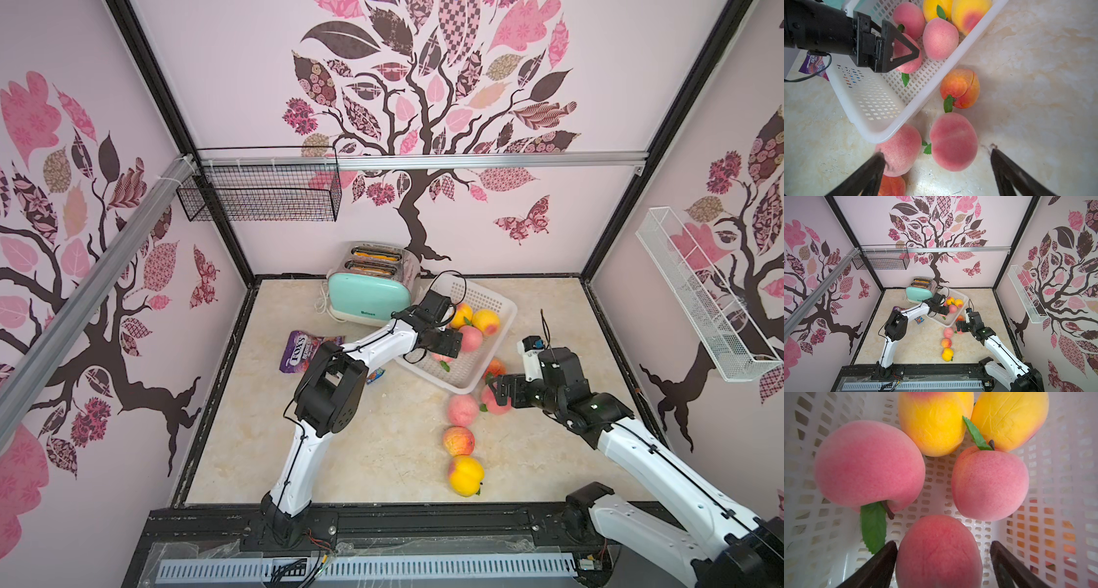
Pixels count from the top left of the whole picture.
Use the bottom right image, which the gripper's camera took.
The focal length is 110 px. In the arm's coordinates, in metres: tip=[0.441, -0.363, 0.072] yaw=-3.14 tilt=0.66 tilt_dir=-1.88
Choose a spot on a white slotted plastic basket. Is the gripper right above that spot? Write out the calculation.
White slotted plastic basket: pixel (1064, 459)
Where the gripper would land: (942, 548)
Offset right in the image ≈ 0.128 m
Offset up in the image ≈ 0.079 m
Image right, in the arm's axes = (cos(yaw), sin(yaw)) = (cos(-3.14), sin(-3.14)) = (-1.000, -0.002)
Image up, in the arm's axes = (-sin(yaw), cos(yaw)) = (0.002, -1.000)
Move = offset right · image right + offset up · image up = 0.128 · (-1.000, -0.002) + 0.079 · (0.002, -1.000) = (-0.128, -0.079) m
New position = tip + move = (0.441, -0.363) + (-0.128, -0.079) = (0.313, -0.442) m
Distance to move = √((-0.128)² + (-0.079)²) = 0.150 m
Lined up (within 0.02 m)? 0.150 ≥ 0.02, so no
